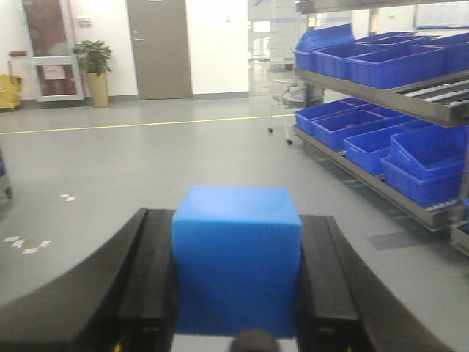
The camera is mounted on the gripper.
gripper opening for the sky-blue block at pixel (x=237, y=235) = 3 cm.
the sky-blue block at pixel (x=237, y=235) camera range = 9 cm.
